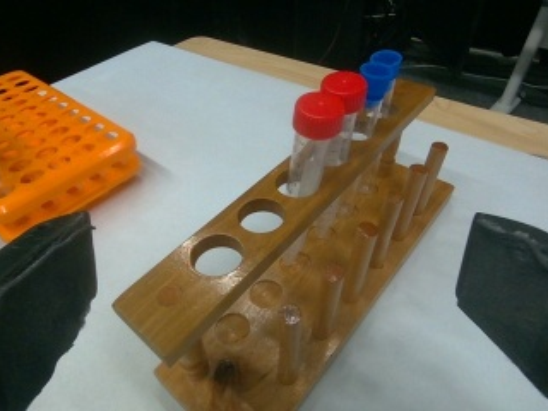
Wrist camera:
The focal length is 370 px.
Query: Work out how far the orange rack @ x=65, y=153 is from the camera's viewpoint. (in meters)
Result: 0.298 m
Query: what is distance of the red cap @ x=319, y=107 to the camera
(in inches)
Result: 6.0 in
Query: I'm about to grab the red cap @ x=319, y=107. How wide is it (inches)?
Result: 0.7 in
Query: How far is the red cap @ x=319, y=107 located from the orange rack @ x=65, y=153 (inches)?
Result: 8.8 in
